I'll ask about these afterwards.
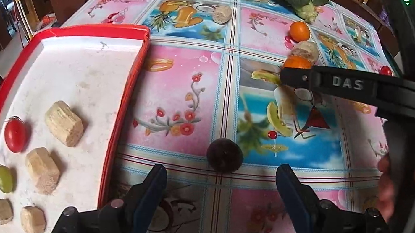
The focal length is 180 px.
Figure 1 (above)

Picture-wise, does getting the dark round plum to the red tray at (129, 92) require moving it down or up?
Up
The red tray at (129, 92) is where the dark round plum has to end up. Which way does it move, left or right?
Left
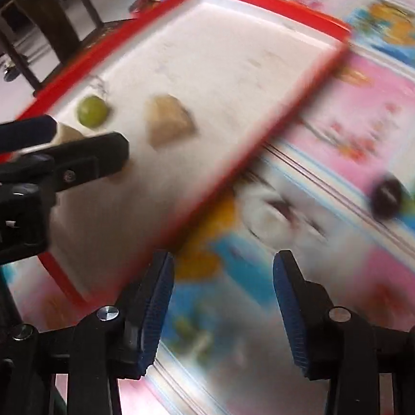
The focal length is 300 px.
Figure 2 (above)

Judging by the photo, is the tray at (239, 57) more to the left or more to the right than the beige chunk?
Right
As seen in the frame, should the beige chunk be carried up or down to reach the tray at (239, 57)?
Up
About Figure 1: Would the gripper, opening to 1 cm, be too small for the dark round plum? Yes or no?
Yes
